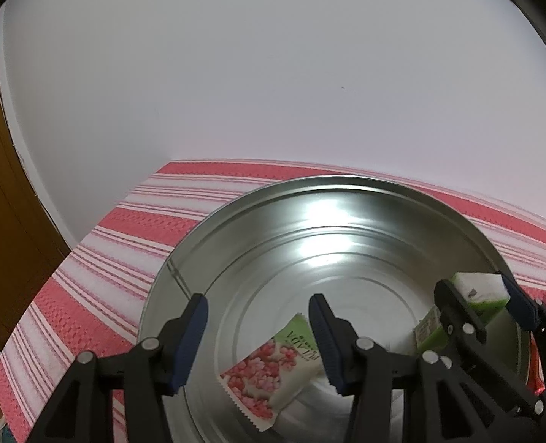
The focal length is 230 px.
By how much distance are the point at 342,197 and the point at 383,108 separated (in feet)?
0.675

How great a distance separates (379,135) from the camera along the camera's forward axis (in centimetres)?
33.6

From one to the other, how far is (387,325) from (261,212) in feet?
0.480

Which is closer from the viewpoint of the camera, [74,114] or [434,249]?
[434,249]

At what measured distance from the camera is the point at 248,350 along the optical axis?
6.13 inches

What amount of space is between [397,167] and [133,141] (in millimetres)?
565

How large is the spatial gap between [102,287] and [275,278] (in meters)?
0.200

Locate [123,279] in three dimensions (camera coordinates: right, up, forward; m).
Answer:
(-0.167, -0.064, 0.220)

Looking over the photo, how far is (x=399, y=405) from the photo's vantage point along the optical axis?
0.104 m

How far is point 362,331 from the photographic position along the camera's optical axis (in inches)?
6.29

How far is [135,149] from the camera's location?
483 millimetres

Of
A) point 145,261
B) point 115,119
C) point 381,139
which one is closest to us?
point 145,261

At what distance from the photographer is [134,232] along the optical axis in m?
0.287

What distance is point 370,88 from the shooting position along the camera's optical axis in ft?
0.969

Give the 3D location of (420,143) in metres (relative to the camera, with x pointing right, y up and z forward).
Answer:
(0.245, 0.133, 0.318)

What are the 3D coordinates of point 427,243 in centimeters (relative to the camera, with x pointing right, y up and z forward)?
(15.4, -1.8, 19.6)

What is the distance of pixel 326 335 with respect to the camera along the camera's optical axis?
3.21 inches

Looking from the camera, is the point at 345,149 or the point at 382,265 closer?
the point at 382,265

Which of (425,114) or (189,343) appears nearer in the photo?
(189,343)

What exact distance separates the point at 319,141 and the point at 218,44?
0.792 feet

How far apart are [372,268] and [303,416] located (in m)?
0.143

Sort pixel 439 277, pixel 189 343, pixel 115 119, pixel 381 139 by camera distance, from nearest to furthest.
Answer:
pixel 189 343
pixel 439 277
pixel 381 139
pixel 115 119

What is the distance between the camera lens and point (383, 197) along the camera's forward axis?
21.6 cm
